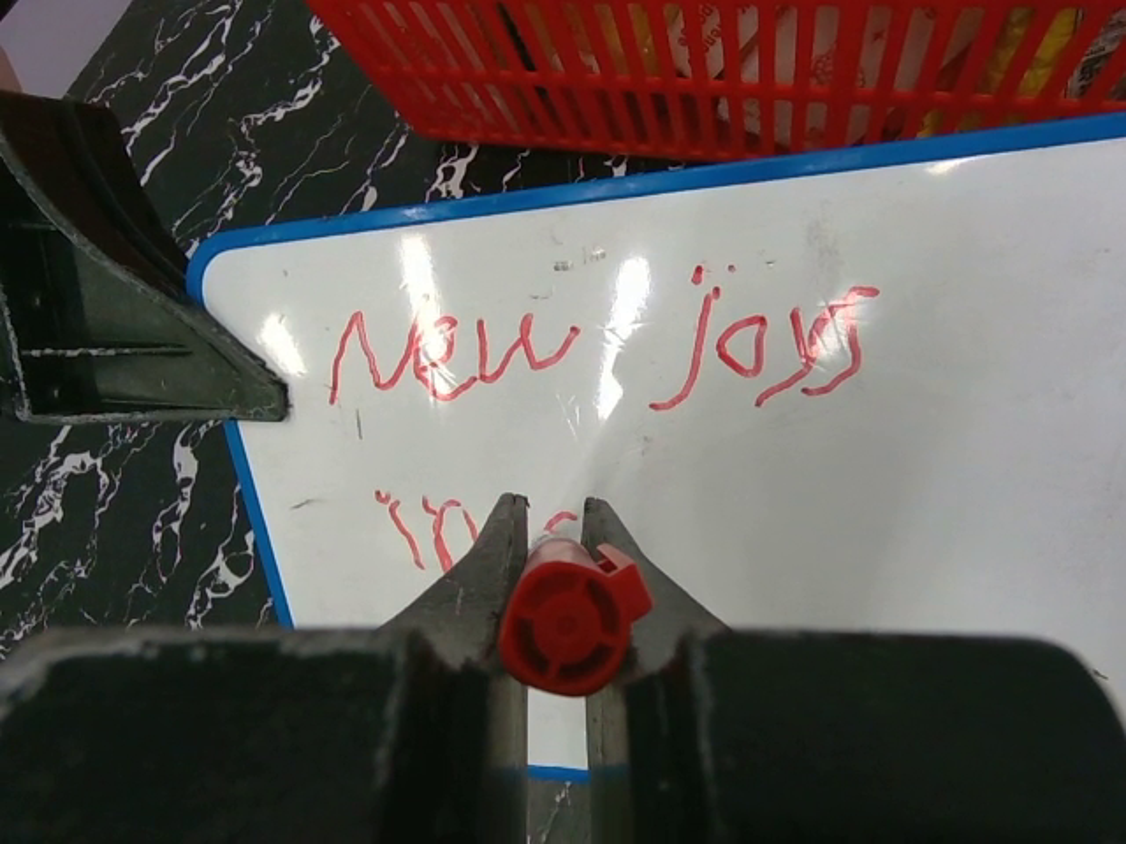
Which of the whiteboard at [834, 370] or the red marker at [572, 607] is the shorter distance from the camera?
The red marker

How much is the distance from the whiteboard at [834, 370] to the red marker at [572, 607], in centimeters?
13.8 centimeters

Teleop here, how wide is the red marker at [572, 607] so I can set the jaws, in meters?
0.015 meters

